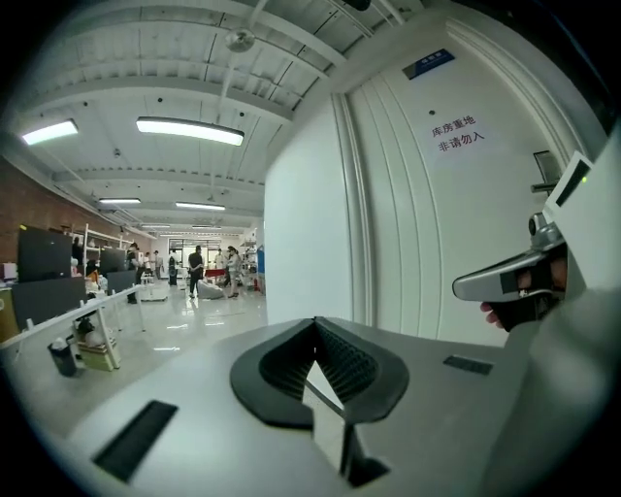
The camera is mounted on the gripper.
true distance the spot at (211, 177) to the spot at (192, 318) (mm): 3116
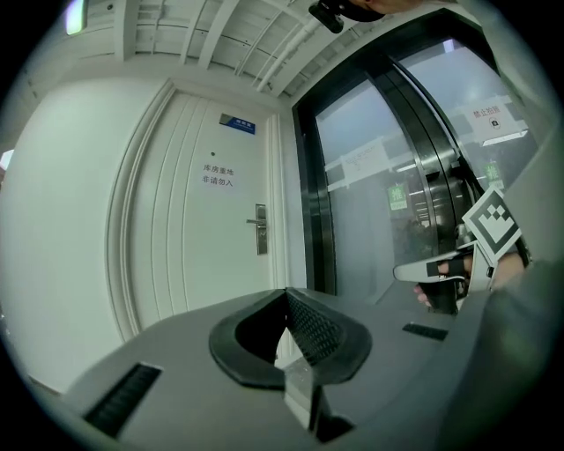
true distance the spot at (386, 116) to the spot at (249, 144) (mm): 988
